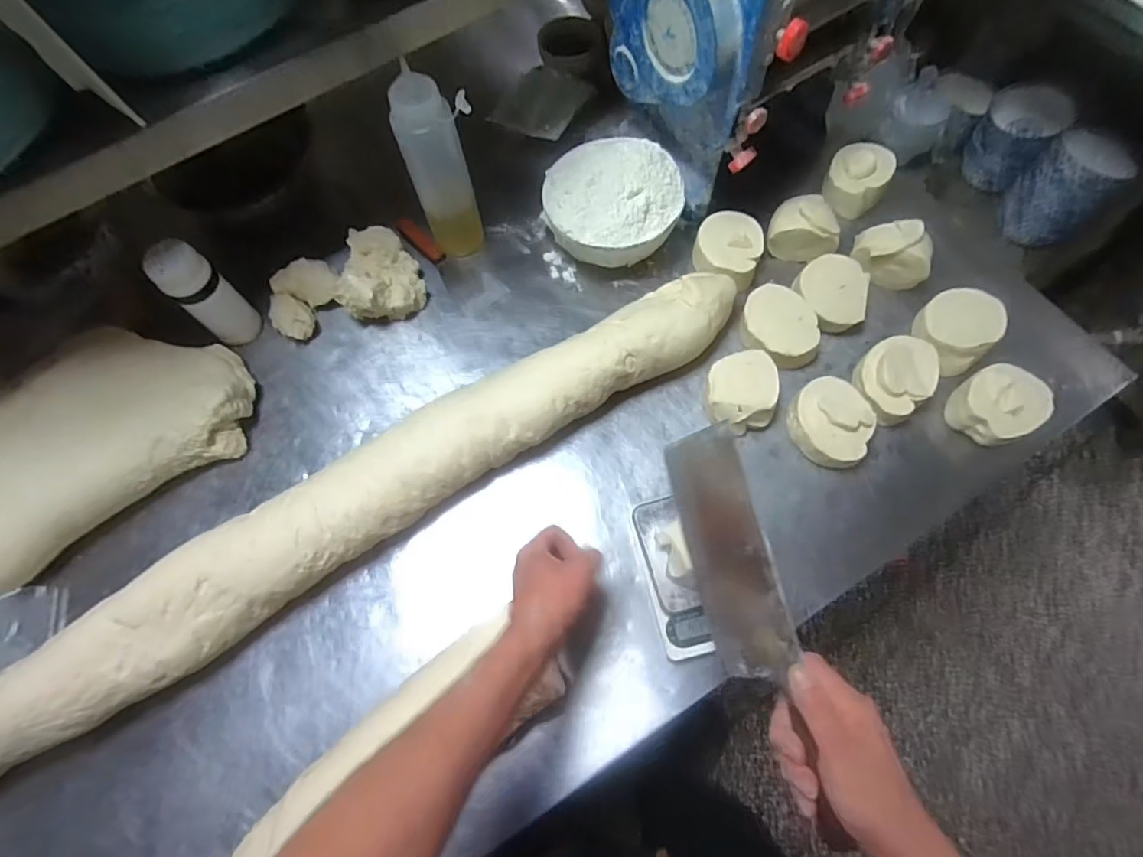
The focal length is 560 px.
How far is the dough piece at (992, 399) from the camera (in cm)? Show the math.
Endpoints: (943, 410), (1054, 410)
True size ≈ 13.4 cm
Apparent size = 1054 − 943 = 111 px
Distance from the camera = focal length × true size / apparent size = 560 × 13.4 / 111 = 67.6 cm
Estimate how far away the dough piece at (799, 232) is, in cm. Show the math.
Endpoints: (767, 229), (840, 229)
True size ≈ 10.2 cm
Apparent size = 840 − 767 = 73 px
Distance from the camera = focal length × true size / apparent size = 560 × 10.2 / 73 = 78.2 cm
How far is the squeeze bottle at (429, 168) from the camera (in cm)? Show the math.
Endpoints: (400, 56), (473, 253)
True size ≈ 27.6 cm
Apparent size = √((473 − 400)² + (253 − 56)²) = 210 px
Distance from the camera = focal length × true size / apparent size = 560 × 27.6 / 210 = 73.6 cm
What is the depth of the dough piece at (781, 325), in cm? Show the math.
Endpoints: (780, 285), (780, 367)
True size ≈ 10.8 cm
Apparent size = 367 − 285 = 82 px
Distance from the camera = focal length × true size / apparent size = 560 × 10.8 / 82 = 73.8 cm
